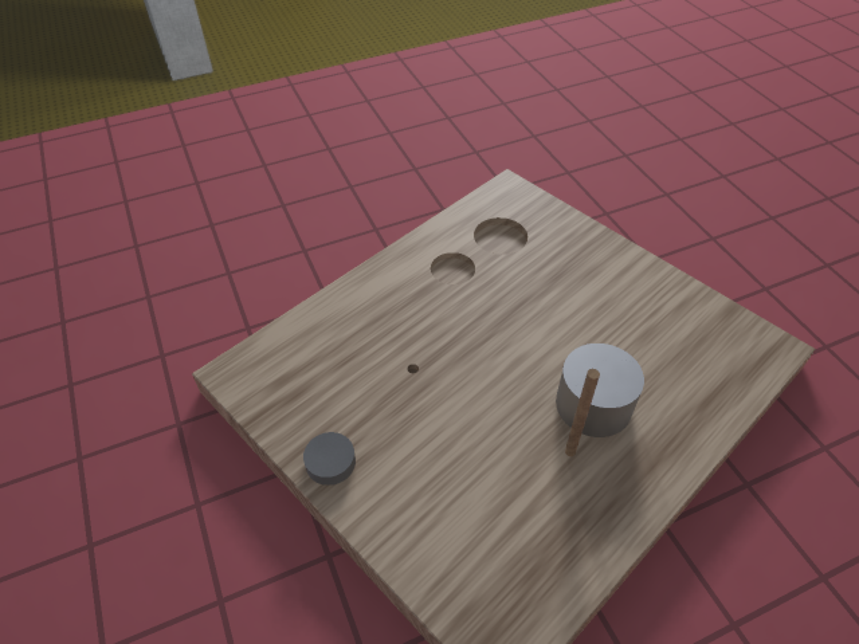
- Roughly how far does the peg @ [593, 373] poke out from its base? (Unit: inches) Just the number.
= 2.2
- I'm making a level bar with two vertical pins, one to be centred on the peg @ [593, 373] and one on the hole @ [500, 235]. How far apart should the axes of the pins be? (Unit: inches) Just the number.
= 5.3
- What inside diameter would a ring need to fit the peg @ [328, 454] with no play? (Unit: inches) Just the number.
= 0.8
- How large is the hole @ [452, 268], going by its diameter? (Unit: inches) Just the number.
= 0.9
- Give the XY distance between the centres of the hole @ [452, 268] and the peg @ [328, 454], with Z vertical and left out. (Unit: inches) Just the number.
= 4.9
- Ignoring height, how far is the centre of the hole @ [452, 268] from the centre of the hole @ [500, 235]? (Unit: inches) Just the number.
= 1.4
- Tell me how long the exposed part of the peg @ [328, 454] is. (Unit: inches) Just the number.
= 0.3
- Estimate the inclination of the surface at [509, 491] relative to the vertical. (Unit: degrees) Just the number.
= 90
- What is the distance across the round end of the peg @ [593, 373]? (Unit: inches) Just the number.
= 0.2
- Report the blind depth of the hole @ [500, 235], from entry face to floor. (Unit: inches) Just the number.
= 0.2
